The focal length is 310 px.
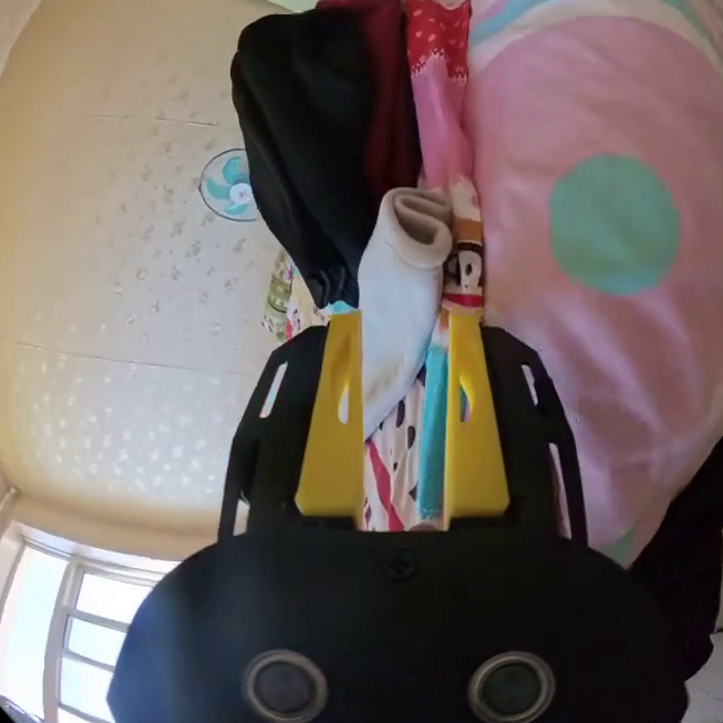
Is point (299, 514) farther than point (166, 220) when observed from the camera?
No

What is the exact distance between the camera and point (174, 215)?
1.43 m

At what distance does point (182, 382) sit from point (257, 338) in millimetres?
575

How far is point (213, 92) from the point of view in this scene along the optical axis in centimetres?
116.7

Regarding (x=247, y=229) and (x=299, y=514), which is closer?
(x=299, y=514)

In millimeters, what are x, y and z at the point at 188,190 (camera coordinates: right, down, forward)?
(-974, -891, 1397)

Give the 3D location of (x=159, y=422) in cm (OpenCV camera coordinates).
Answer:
(-134.8, 42.8, 184.1)

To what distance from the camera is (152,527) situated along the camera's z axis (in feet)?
6.59

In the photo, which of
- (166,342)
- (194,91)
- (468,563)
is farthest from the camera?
(166,342)

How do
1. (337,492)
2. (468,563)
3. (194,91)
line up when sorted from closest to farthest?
(468,563) → (337,492) → (194,91)

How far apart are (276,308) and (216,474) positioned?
136.2 centimetres

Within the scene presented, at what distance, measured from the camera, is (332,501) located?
6.6cm

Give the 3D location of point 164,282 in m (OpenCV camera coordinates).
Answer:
(-1.149, -0.418, 1.565)

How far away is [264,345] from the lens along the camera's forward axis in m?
1.87

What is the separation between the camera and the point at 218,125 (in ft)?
4.18

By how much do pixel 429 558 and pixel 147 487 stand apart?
2687 millimetres

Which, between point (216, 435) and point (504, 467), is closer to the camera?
point (504, 467)

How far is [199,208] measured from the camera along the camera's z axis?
146.0 cm

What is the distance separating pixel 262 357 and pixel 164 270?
0.78 meters

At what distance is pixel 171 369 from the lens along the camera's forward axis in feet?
5.75

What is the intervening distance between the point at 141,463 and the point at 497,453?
100.40 inches

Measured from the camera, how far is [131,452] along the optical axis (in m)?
1.84

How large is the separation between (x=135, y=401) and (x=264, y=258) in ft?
4.13
